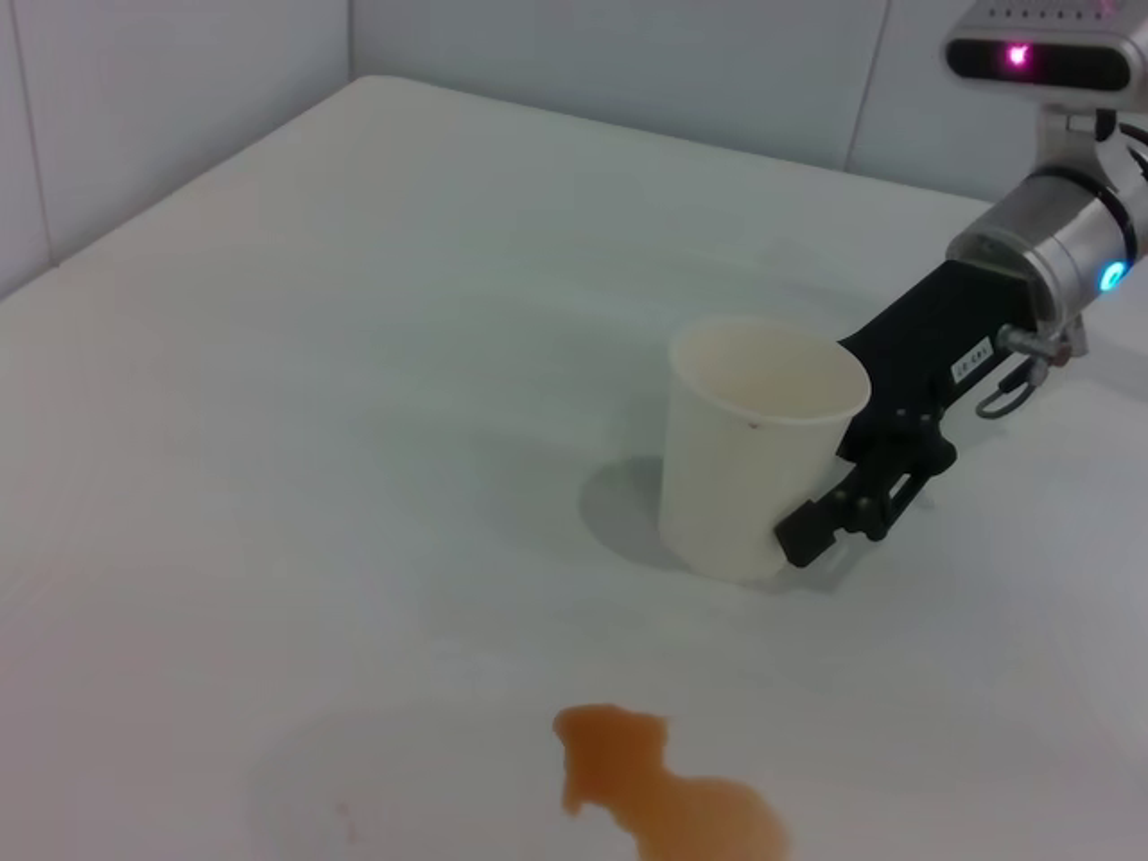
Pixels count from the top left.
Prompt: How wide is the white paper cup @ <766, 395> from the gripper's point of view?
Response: That'd be about 0.058m.

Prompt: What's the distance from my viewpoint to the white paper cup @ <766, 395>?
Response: Approximately 0.410m.

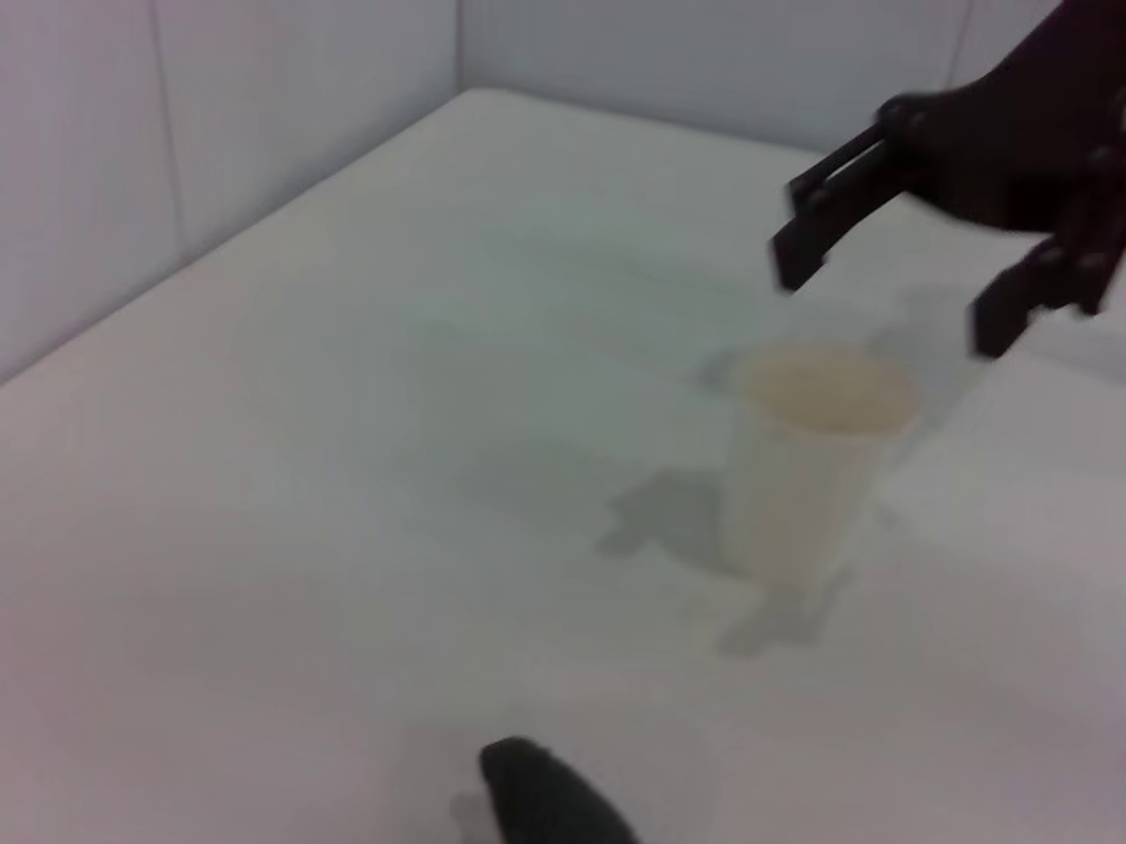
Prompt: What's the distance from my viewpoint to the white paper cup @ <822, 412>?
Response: Approximately 0.438m.

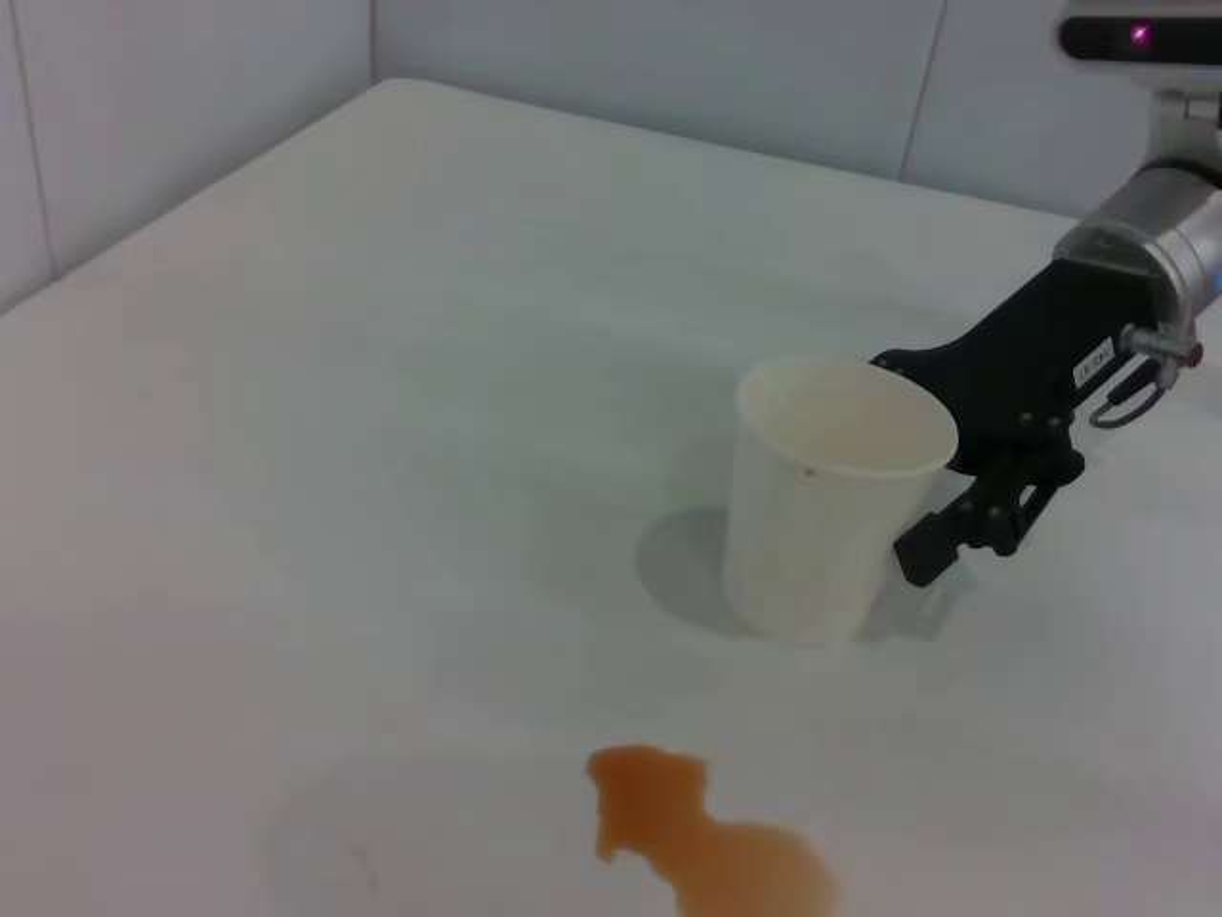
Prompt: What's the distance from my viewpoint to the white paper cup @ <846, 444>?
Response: Approximately 0.404m.

